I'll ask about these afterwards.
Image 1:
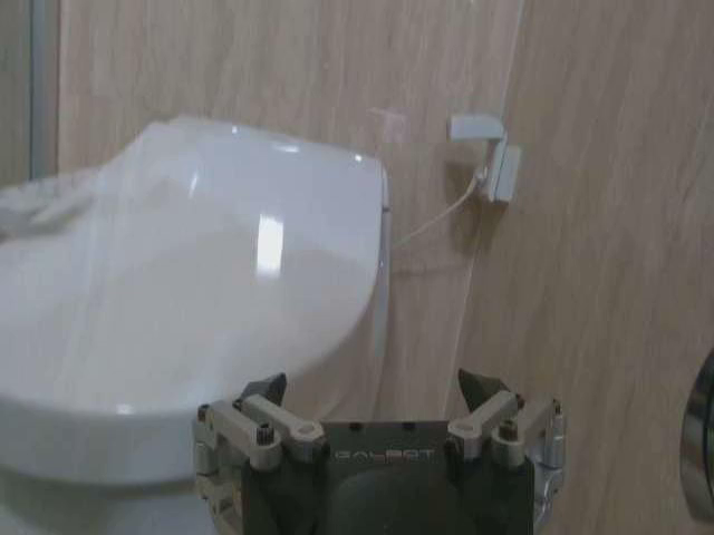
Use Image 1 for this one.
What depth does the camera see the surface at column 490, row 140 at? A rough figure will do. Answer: 77 cm.
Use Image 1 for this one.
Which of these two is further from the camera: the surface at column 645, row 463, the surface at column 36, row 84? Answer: The surface at column 36, row 84.
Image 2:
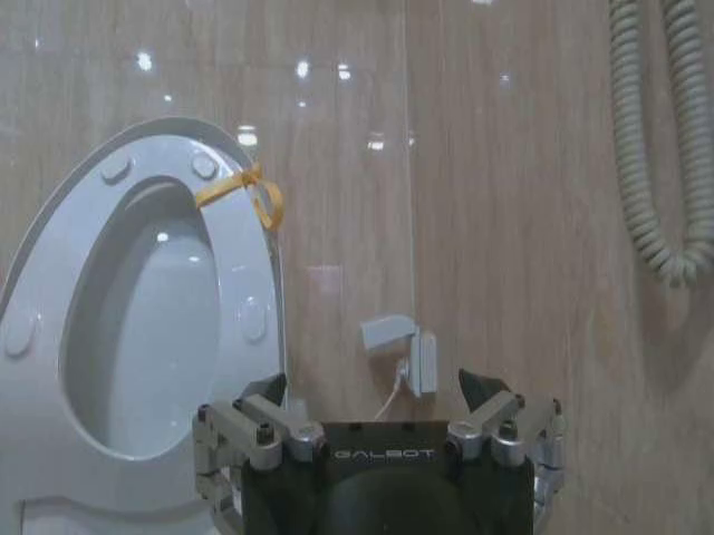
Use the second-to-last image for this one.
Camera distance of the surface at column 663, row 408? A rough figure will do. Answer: 30 cm.
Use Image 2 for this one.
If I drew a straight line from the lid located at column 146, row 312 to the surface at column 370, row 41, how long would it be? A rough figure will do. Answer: 65 cm.
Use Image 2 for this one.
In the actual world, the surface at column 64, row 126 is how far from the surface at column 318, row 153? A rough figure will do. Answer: 53 cm.
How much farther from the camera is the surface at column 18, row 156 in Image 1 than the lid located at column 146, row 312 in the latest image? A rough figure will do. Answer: 17 cm.
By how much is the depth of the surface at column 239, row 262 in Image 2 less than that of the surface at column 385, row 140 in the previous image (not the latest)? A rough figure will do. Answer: 30 cm.
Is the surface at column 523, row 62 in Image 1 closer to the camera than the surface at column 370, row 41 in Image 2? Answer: Yes.
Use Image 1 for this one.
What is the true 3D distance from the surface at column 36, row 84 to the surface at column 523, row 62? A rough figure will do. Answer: 99 cm.
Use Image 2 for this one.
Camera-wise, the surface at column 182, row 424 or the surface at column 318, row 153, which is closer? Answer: The surface at column 182, row 424.
